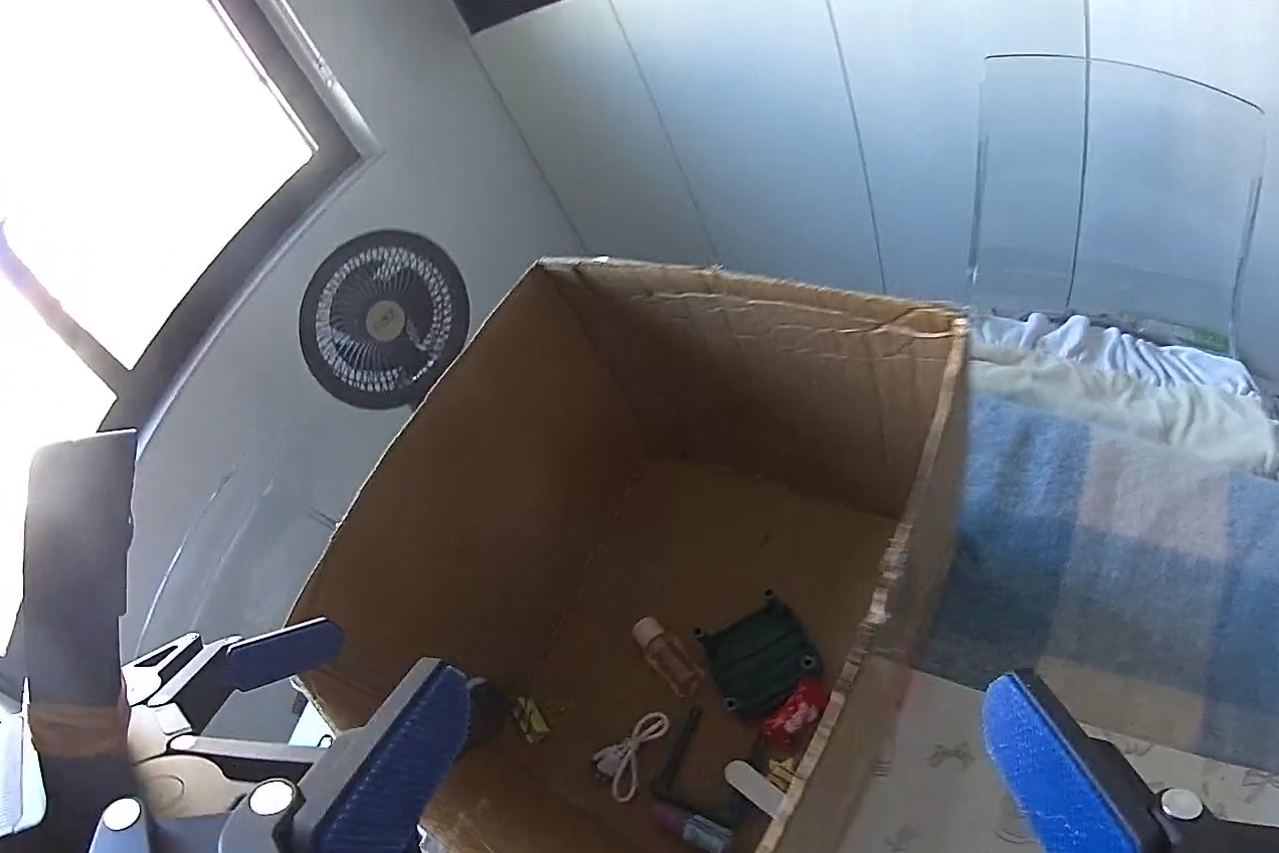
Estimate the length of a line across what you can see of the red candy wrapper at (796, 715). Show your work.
Real span ≈ 5.1 cm
Endpoints: (768, 745), (824, 686)
Apparent span = √((824 − 768)² + (745 − 686)²) = 81 px
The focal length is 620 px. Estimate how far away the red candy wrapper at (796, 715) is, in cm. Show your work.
Depth = focal length × real span / apparent span = 620 × 5.1 / 81 = 39.0 cm
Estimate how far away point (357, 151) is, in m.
1.03
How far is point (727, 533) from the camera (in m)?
0.47
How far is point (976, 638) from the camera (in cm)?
38.1
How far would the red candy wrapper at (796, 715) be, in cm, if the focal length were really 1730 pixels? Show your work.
Depth = focal length × real span / apparent span = 1730 × 5.1 / 81 = 108.9 cm
